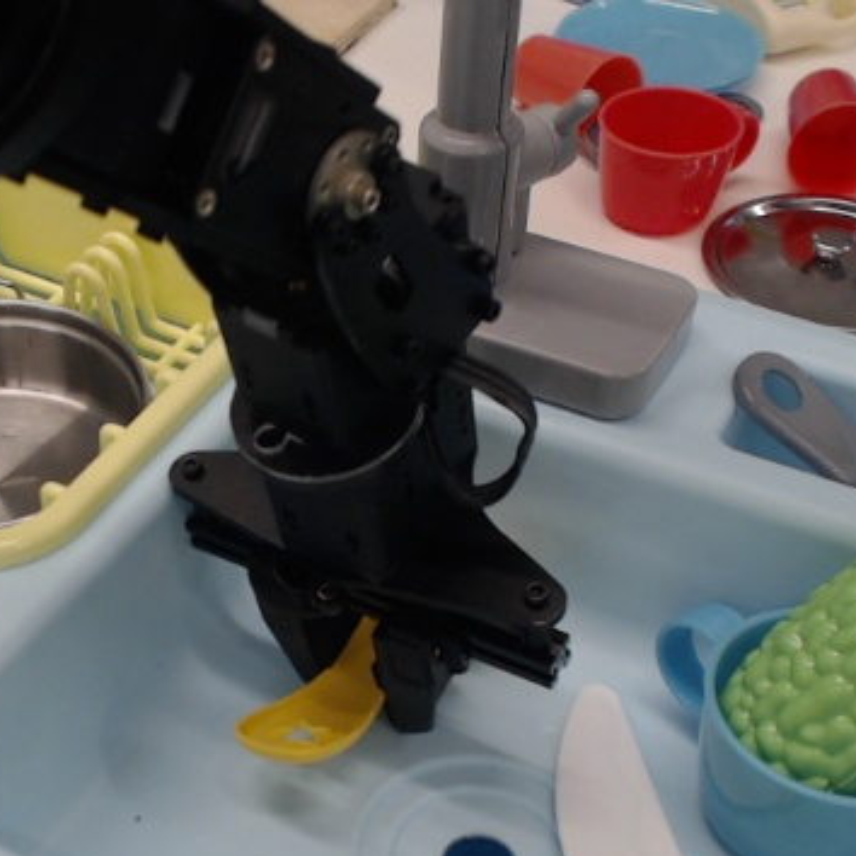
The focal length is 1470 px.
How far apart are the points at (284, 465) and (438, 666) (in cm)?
7.6
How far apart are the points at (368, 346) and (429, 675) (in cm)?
10.5
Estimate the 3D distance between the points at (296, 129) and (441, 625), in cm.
14.2
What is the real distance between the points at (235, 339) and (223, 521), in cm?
9.1
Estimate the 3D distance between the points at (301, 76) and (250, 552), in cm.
15.5
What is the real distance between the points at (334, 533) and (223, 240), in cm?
10.7
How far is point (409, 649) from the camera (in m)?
0.337
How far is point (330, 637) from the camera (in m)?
0.383
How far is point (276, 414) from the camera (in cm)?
29.5
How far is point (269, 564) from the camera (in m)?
0.354
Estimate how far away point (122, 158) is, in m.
0.206
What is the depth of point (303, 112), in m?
0.222
